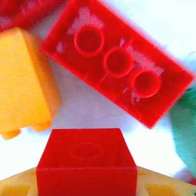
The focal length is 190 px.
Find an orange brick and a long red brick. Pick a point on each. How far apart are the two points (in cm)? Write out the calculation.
Orange brick: pixel (6, 80), depth ≈ 7.7 cm
Long red brick: pixel (117, 68), depth ≈ 8.7 cm
Offset across the image ≈ 4.7 cm
Depth offset = 8.7 − 7.7 = 1.0 cm
Straight-line distance = √(offset across the image² + depth offset²) = √(4.7² + 1.0²) = 4.8 cm
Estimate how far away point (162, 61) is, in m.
0.09
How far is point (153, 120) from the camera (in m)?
0.09
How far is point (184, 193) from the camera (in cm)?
6.2
